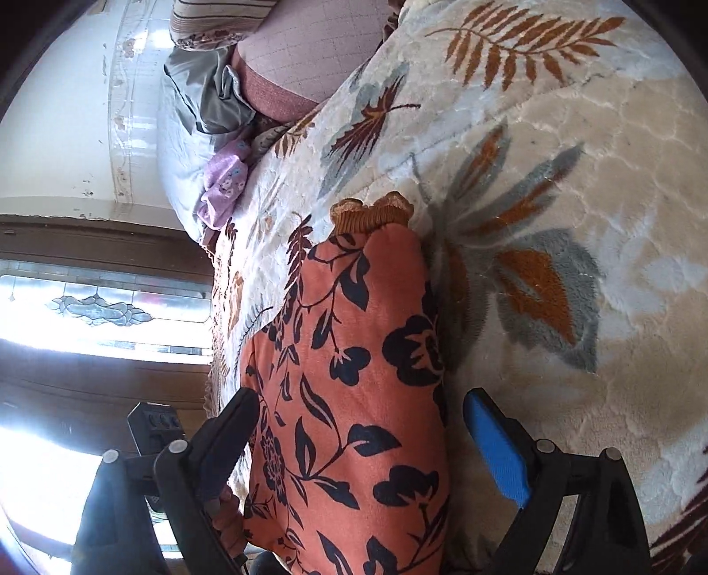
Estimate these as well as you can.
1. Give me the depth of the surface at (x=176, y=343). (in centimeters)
94 cm
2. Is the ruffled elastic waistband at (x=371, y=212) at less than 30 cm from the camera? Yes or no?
Yes
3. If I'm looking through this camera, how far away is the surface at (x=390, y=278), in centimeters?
13 cm
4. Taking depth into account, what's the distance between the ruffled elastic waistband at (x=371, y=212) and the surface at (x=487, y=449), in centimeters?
13 cm
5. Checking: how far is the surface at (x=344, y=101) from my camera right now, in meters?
0.27 m
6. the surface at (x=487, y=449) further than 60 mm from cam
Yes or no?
Yes
